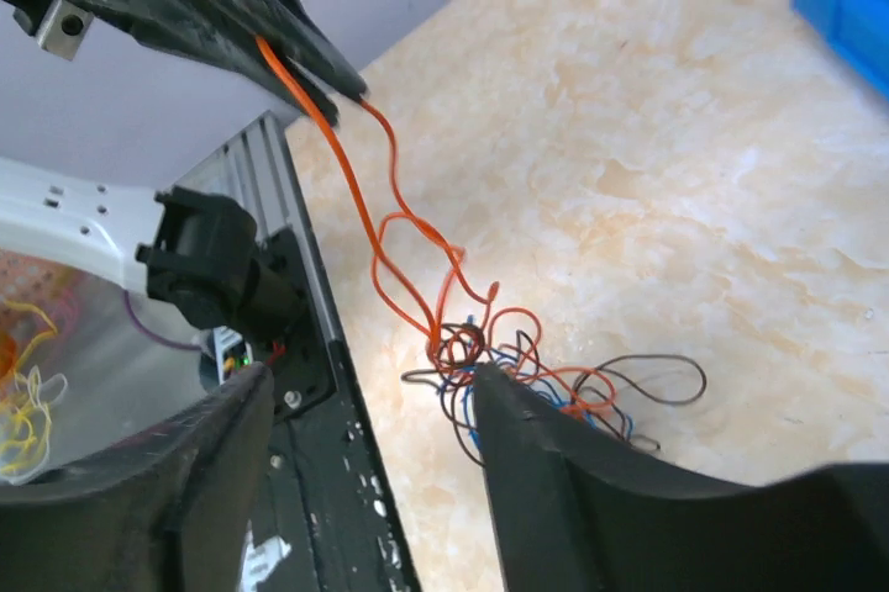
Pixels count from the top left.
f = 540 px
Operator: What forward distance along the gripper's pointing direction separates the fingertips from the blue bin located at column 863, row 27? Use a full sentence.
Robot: Along the tool axis, the blue bin sits beyond the tool tip by 22.1 cm.
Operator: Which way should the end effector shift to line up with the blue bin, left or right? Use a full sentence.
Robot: With the gripper as reference, the blue bin sits to the right.
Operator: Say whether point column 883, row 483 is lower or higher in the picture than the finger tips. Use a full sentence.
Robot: Point column 883, row 483 is lower in the picture.
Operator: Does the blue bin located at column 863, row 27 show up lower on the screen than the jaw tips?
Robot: No.
